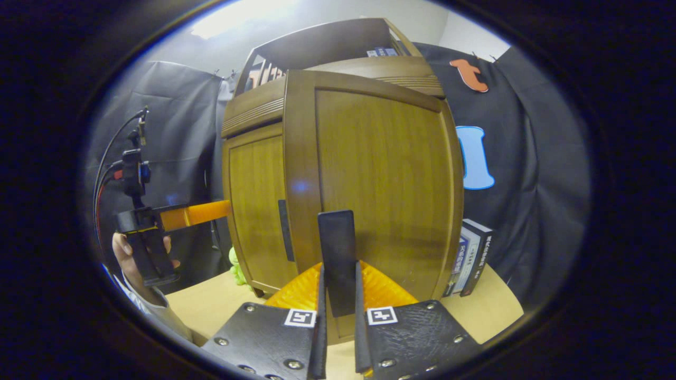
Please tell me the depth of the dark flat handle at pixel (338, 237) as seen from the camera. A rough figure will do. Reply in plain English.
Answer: In this image, the depth of the dark flat handle at pixel (338, 237) is roughly 12 cm.
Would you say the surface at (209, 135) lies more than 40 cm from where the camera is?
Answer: Yes
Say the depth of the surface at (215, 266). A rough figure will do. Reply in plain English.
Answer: From where the picture was taken, the surface at (215, 266) is about 57 cm away.
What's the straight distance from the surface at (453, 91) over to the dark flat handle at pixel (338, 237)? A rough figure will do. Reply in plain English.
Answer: The Euclidean distance from the surface at (453, 91) to the dark flat handle at pixel (338, 237) measures 88 cm.
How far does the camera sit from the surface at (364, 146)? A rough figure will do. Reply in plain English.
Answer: The surface at (364, 146) appears at a camera distance of 15 cm.
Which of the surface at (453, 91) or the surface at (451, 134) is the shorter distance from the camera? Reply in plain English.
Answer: Looking at the surface at (453, 91) and the surface at (451, 134), the camera sits closer to the surface at (451, 134).
